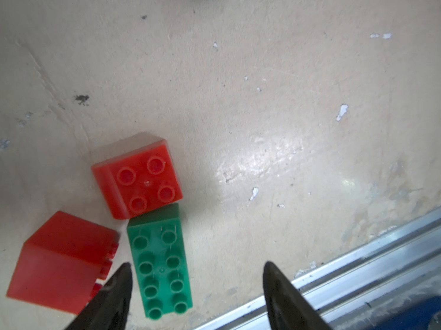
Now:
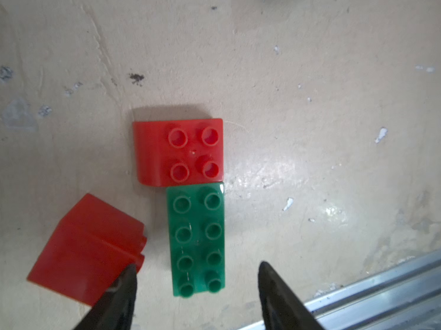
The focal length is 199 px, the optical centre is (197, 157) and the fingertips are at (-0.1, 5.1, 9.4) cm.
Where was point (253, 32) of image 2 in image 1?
[188, 34]
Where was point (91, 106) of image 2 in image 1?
[45, 132]
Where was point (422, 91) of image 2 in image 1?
[381, 59]
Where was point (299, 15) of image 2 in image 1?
[233, 7]
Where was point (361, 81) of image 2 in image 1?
[312, 61]
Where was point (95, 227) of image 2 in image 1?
[61, 244]
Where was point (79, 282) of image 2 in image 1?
[55, 294]
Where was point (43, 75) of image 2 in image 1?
out of view
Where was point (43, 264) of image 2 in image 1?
[18, 283]
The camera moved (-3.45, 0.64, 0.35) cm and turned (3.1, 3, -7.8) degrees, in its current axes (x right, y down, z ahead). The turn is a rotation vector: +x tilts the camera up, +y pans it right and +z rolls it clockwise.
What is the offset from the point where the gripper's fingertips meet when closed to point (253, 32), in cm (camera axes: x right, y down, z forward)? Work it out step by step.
Same point in image 1: (188, 34)
Lens distortion: small
Corrected for the turn = (188, 34) rotated by (-3.1, -3, 7.8) degrees = (194, 47)
Shift in x = 194 - 253 = -59 px
Pixels from centre = 194 - 197 = -3 px
Depth = (focal length * move right - pixels from centre * move ahead) / shift = (199 * (-3.45) - (-3) * 0.35) / (-59) = (-686.55 - (-1.05)) / (-59) = -685.5 / (-59) = 11.6 cm
Right of the camera ≈ 3.3 cm
Down from the camera ≈ -6.8 cm
From the fingertips = (right, down, depth) - fingertips = (3.3, -6.8, 11.6) - (-0.1, 5.1, 9.4) = (3.4, -11.9, 2.2) cm
Would closing now pinch that exact spot? no
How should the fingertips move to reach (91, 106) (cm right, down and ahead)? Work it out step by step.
Same point in image 1: (45, 132)
Lens distortion: small
Corrected for the turn = (45, 132) rotated by (-3.1, -3, 7.8) degrees = (34, 120)
Shift in x = 34 - 91 = -57 px
Pixels from centre = 34 - 197 = -163 px
Depth = (focal length * move right - pixels from centre * move ahead) / shift = (199 * (-3.45) - (-163) * 0.35) / (-57) = (-686.55 - (-57.05)) / (-57) = -629.5 / (-57) = 11.0 cm
Right of the camera ≈ -5.7 cm
Down from the camera ≈ -2.6 cm
From the fingertips = (right, down, depth) - fingertips = (-5.7, -2.6, 11.0) - (-0.1, 5.1, 9.4) = (-5.6, -7.7, 1.6) cm
Would closing now pinch that exact spot? no
